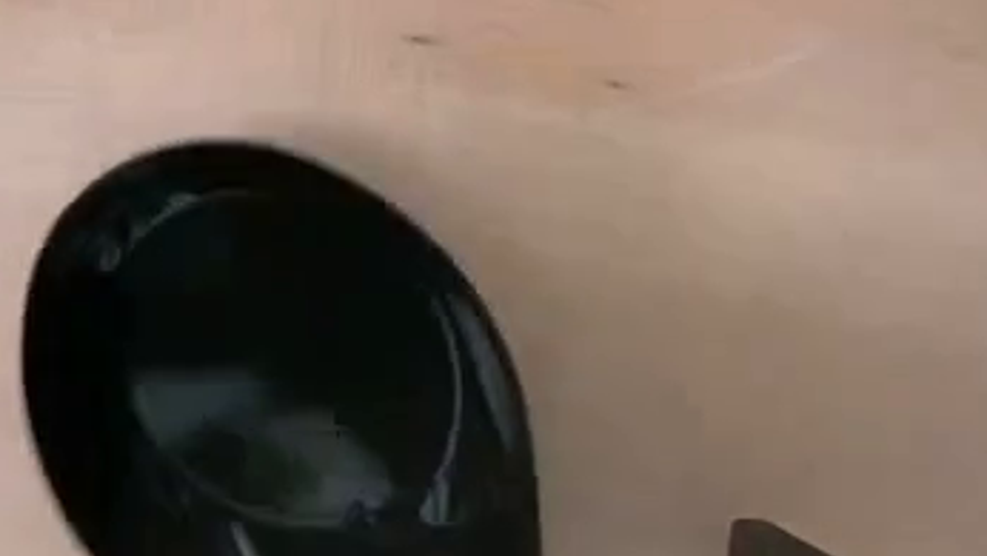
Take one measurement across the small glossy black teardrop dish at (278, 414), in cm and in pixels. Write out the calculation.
Real size ≈ 5.3 cm
Edges: (72, 526), (537, 526)
Apparent size = 537 - 72 = 465 px
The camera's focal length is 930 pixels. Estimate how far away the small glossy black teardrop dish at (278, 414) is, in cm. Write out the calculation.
Distance from the camera = focal length * real size / apparent size = 930 * 5.3 / 465 = 10.6 cm
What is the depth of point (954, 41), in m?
0.093
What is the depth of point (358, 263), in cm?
9.9
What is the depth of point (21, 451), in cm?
11.1
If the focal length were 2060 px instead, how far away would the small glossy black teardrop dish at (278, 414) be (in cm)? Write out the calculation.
Distance from the camera = focal length * real size / apparent size = 2060 * 5.3 / 465 = 23.5 cm
